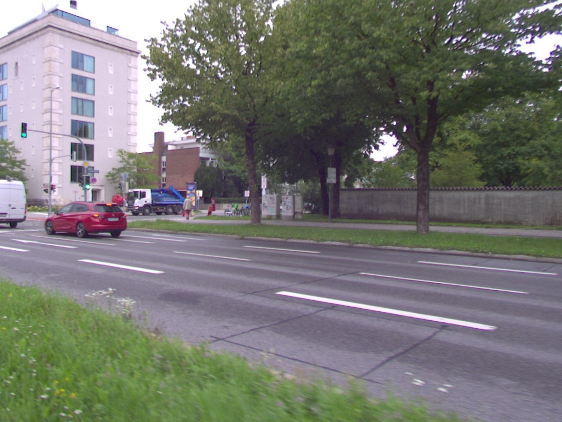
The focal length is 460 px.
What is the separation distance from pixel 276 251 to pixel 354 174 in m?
28.0

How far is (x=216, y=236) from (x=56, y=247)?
297 inches

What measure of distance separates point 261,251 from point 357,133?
594 inches

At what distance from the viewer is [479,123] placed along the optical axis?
176ft

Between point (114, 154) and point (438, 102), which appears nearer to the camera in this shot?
point (438, 102)

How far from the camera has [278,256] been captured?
12954 millimetres

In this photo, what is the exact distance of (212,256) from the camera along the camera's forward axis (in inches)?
493

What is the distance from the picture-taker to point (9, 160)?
165ft

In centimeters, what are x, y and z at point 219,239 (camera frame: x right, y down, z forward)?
(-260, 118, 1937)

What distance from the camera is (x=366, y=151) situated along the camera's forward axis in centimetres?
3133

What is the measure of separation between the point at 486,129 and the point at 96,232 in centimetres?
4605

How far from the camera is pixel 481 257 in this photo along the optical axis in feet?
45.9

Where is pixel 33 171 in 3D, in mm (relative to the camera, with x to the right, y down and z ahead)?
(-31093, -4760, 55085)

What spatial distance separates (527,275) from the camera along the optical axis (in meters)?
10.2

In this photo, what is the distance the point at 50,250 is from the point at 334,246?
31.4ft

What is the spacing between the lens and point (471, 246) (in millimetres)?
14880

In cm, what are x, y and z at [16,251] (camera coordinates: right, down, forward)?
(-780, 115, 1301)

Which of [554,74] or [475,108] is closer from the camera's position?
[554,74]

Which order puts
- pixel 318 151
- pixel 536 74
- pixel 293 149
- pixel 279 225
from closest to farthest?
1. pixel 536 74
2. pixel 279 225
3. pixel 318 151
4. pixel 293 149

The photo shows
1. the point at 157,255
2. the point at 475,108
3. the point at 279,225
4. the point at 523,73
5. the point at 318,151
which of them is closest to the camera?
the point at 157,255

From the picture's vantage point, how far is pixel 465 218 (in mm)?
27681

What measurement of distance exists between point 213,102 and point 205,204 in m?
55.6
